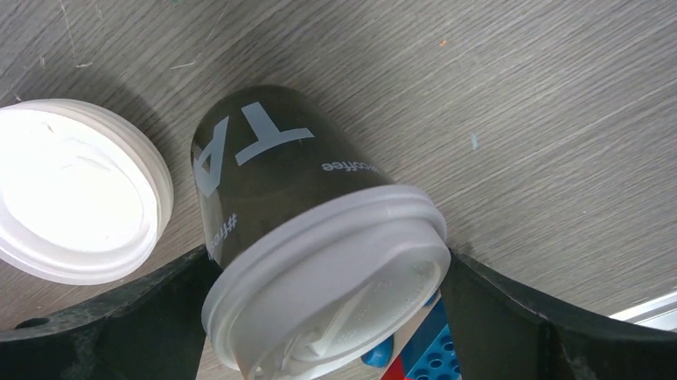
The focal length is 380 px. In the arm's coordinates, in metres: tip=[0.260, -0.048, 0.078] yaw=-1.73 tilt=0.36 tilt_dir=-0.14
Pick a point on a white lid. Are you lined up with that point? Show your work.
White lid: pixel (71, 184)
Where the gripper would land: (327, 254)
Offset right in the image ≈ -0.125 m
Offset up in the image ≈ 0.010 m
Image right, in the arm's axes = (cos(yaw), sin(yaw)) = (cos(-1.73), sin(-1.73)) = (-0.159, -0.987)
Image up, in the arm's axes = (-sin(yaw), cos(yaw)) = (0.987, -0.159)
Move = offset right × image right + offset up × image up = -0.125 × (-0.159, -0.987) + 0.010 × (0.987, -0.159) = (0.030, 0.122) m
Target = tip + move = (0.260, -0.048) + (0.030, 0.122) = (0.290, 0.074) m
Length of the move = √(0.030² + 0.122²) = 0.126 m
Lined up (within 0.02 m)? 0.126 ≥ 0.02, so no
